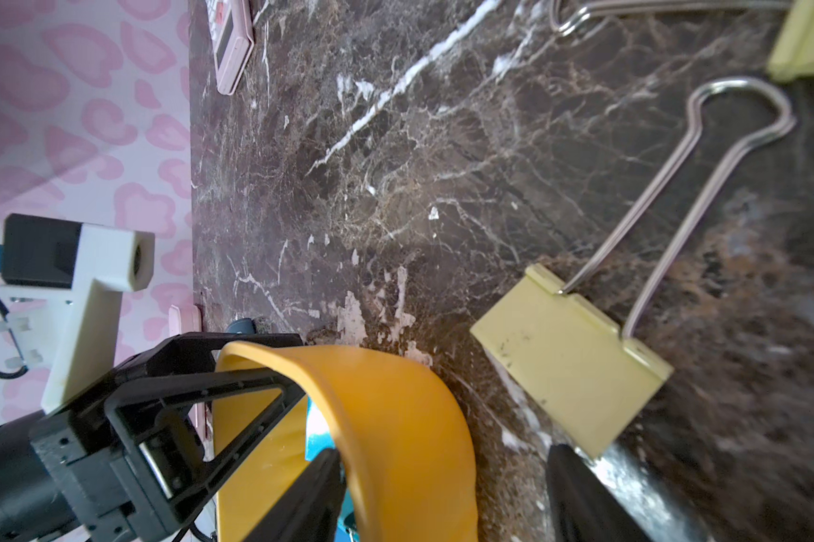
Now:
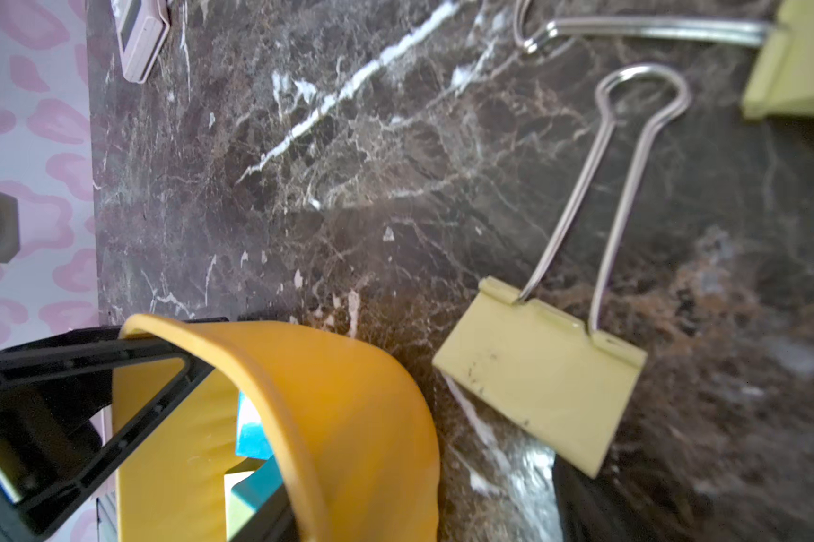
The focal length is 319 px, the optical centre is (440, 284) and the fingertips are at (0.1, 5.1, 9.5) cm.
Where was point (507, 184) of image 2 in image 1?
[541, 161]
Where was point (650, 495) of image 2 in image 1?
[672, 452]
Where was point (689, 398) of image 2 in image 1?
[714, 358]
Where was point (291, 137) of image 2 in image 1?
[351, 132]
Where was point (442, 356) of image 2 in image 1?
[479, 328]
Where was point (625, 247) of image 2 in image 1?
[653, 214]
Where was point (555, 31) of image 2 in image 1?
[589, 14]
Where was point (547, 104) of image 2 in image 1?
[581, 83]
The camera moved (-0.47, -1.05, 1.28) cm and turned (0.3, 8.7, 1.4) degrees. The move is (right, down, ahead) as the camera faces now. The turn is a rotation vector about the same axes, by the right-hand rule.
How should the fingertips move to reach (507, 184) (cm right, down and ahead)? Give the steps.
In image 1: (541, 161)
Lens distortion: small
Without the rotation = (541, 161) rotated by (-0.3, -8.7, -1.4) degrees = (487, 165)
Shift in x = 487 - 507 = -20 px
Pixels from centre = 487 - 440 = 47 px
Depth = (focal length * move right - pixels from centre * move ahead) / shift = (319 * (-0.47) - 47 * 1.28) / (-20) = (-149.93 - 60.16) / (-20) = -210.09 / (-20) = 10.5 cm
Right of the camera ~ 2.2 cm
Down from the camera ~ -3.1 cm
From the fingertips = (right, down, depth) - fingertips = (2.2, -3.1, 10.5) - (0.1, 5.1, 9.5) = (2.1, -8.2, 1.0) cm
Between the fingers? no
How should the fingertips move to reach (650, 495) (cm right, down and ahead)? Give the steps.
In image 1: (672, 452)
Lens distortion: small
Without the rotation = (672, 452) rotated by (-0.3, -8.7, -1.4) degrees = (609, 434)
Shift in y = 434 - 495 = -61 px
Pixels from centre = 434 - 284 = 150 px
Depth = (focal length * move down - pixels from centre * move ahead) / shift = (319 * (-1.05) - 150 * 1.28) / (-61) = (-334.95 - 192) / (-61) = -526.95 / (-61) = 8.6 cm
Right of the camera ~ 5.7 cm
Down from the camera ~ 5.4 cm
From the fingertips = (right, down, depth) - fingertips = (5.7, 5.4, 8.6) - (0.1, 5.1, 9.5) = (5.6, 0.3, -0.9) cm
Between the fingers? no
